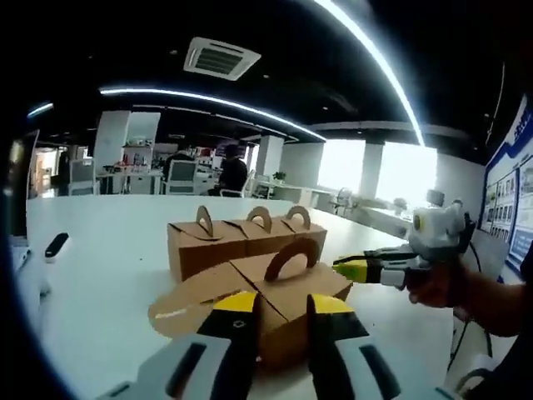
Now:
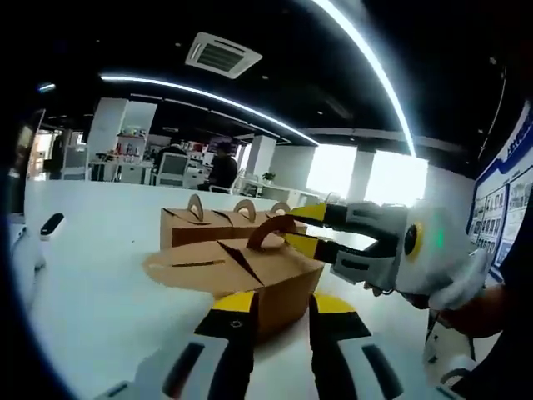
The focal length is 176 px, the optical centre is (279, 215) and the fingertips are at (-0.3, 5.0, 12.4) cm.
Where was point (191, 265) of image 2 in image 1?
[205, 303]
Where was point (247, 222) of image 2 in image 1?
[263, 233]
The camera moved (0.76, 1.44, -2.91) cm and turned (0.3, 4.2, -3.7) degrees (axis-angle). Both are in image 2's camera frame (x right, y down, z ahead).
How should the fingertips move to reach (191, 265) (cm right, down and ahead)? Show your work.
In image 1: (205, 303)
Lens distortion: too large to triangulate
Depth by eye ≈ 13.4 cm
Right of the camera ≈ -7.6 cm
Down from the camera ≈ 4.3 cm
Offset = (right, down, depth) − fingertips = (-7.6, 4.3, 13.4) − (-0.3, 5.0, 12.4) = (-7.3, -0.7, 1.0) cm
Would closing now pinch that exact spot? no
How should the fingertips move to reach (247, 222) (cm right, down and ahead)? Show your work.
In image 1: (263, 233)
Lens distortion: too large to triangulate
Depth by eye ≈ 30.3 cm
Right of the camera ≈ -5.6 cm
Down from the camera ≈ 1.4 cm
Offset = (right, down, depth) − fingertips = (-5.6, 1.4, 30.3) − (-0.3, 5.0, 12.4) = (-5.3, -3.6, 17.9) cm
Would closing now pinch that exact spot? no
